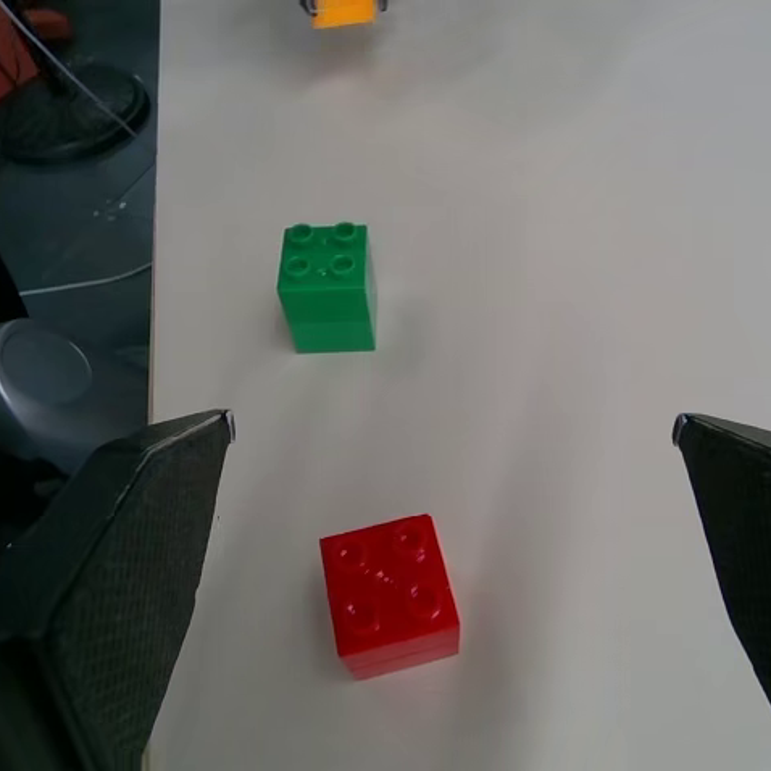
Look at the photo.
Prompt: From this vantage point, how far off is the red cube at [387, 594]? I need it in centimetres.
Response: 15.9

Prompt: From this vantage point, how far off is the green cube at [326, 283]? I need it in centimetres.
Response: 21.4

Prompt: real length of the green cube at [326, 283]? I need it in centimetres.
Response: 4.6

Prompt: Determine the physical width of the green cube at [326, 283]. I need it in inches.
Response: 1.2

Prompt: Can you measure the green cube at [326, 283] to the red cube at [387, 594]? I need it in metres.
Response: 0.105

